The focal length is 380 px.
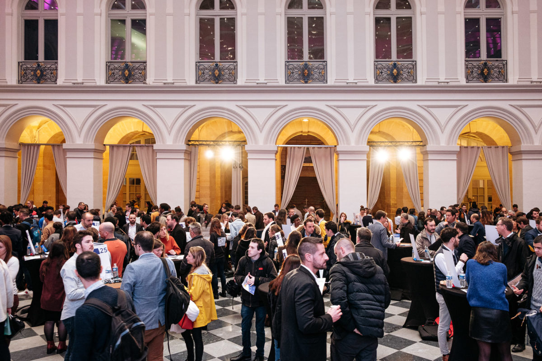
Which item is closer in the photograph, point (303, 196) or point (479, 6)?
point (479, 6)

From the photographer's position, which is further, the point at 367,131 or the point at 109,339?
the point at 367,131

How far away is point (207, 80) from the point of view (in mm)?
12008

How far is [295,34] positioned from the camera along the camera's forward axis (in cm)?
1227

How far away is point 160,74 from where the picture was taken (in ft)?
39.0

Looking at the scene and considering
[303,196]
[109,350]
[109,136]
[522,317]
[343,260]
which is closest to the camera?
[109,350]

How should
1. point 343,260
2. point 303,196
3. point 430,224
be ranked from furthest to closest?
1. point 303,196
2. point 430,224
3. point 343,260

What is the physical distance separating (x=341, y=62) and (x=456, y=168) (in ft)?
16.2

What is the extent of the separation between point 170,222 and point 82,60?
7.73 meters

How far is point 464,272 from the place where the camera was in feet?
16.2

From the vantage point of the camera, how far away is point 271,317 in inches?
162

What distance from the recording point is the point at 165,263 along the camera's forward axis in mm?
3650

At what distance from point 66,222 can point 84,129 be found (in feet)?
14.5

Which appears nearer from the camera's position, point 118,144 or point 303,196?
point 118,144

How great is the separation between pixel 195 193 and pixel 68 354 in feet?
38.4

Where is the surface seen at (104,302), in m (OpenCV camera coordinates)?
(-1.08, 0.79, 2.44)

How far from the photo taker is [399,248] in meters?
6.95

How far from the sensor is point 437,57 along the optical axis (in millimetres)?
11820

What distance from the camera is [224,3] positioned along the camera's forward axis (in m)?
12.4

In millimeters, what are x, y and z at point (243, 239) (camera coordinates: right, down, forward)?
(-420, 912, 5805)

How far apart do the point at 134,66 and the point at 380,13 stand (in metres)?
8.09

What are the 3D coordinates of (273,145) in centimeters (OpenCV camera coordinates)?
(8, -108, 1182)

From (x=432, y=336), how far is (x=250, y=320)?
249cm
